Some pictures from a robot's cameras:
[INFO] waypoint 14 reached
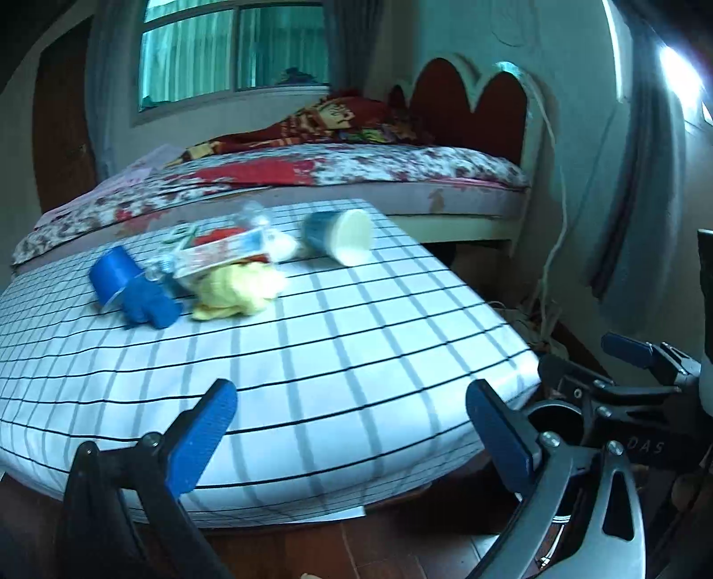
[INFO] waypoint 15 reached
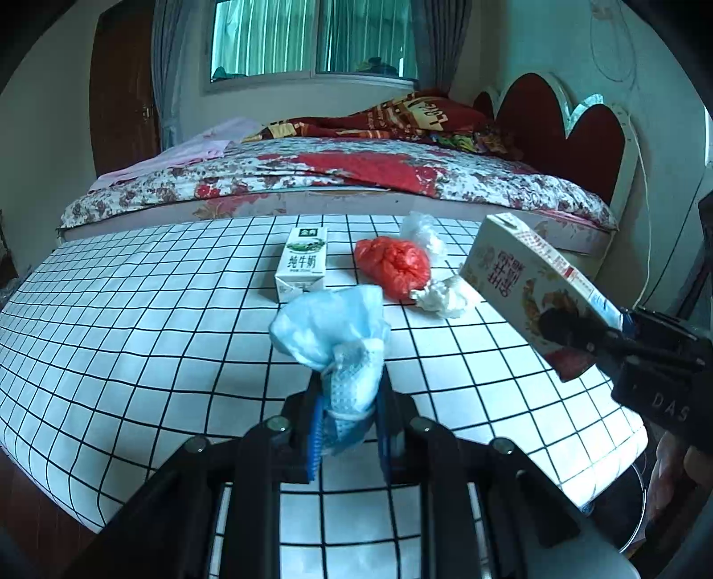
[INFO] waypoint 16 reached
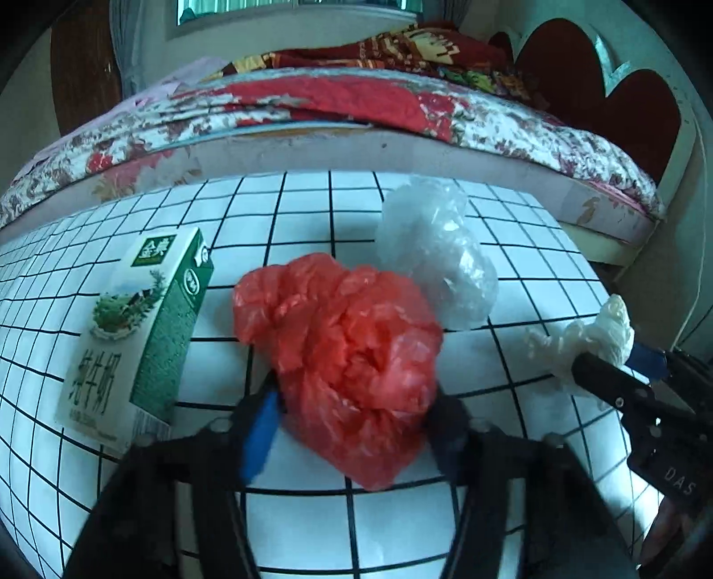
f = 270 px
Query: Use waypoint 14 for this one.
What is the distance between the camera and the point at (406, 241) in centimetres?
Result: Around 40.0 cm
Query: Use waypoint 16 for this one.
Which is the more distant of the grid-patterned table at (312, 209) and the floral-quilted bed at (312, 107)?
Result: The floral-quilted bed
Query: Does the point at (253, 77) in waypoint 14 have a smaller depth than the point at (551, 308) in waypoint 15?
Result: No
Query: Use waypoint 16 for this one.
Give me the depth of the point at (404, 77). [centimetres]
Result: Around 46.3 cm
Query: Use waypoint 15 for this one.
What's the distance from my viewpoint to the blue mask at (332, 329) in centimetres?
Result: Around 10.4 cm
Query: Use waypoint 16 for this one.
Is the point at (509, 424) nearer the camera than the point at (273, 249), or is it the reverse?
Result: The point at (509, 424)
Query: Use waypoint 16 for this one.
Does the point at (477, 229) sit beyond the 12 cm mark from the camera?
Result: Yes
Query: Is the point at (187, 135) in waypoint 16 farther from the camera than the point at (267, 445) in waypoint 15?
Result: Yes
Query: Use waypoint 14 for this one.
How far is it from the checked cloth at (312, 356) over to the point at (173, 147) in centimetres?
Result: Around 183.3 cm
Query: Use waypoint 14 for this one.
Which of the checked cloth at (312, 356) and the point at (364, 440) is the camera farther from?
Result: The checked cloth at (312, 356)
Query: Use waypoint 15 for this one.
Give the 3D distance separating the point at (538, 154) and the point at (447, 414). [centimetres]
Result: Around 142.9 cm
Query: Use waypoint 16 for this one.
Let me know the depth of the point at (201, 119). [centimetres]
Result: Around 25.0 cm
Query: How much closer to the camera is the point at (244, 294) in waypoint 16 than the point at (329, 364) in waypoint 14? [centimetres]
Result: 9.7 cm
